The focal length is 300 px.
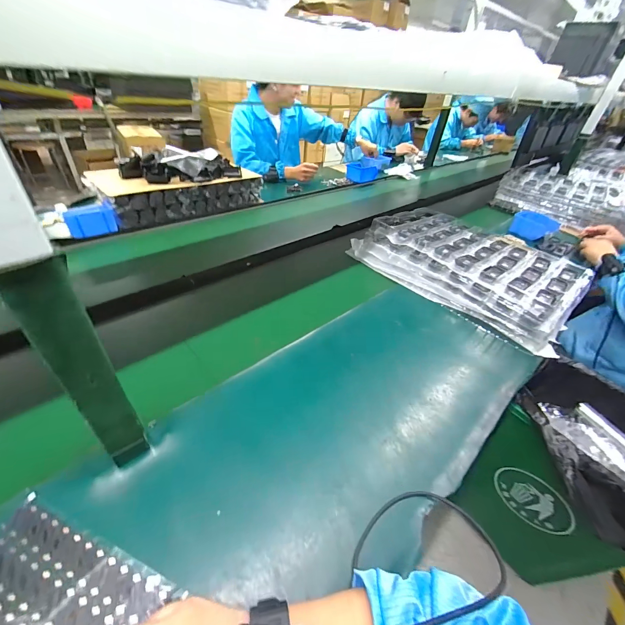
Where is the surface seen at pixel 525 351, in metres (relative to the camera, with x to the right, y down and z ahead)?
(0.451, 0.083, 0.636)

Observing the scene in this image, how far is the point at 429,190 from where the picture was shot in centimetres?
189.5

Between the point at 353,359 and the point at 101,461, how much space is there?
408 millimetres

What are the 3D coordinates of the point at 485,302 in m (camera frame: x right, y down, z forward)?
(0.389, -0.024, 0.676)

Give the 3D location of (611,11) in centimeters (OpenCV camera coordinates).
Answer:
(148.6, -149.4, 149.1)

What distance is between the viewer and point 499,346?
0.65 metres

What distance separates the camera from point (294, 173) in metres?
1.33

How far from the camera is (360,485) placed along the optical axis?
1.312 ft

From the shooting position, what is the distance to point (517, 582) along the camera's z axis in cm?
92.4

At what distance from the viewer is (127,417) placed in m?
0.34

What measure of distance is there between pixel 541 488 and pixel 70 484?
0.92 metres

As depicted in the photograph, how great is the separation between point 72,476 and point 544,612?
1291mm

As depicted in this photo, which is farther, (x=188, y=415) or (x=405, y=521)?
(x=188, y=415)

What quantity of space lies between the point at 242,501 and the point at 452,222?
0.93m

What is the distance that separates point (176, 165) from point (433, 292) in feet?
2.80

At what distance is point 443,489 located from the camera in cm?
39.8

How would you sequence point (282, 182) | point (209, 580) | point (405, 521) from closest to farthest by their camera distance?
point (209, 580), point (405, 521), point (282, 182)

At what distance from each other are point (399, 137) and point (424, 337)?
168.7 cm

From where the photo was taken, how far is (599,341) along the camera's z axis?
3.108ft

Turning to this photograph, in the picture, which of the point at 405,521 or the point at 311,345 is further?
the point at 311,345

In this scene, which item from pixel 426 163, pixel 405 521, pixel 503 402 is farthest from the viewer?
pixel 426 163

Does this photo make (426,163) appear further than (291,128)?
Yes

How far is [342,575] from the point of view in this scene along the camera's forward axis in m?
0.33
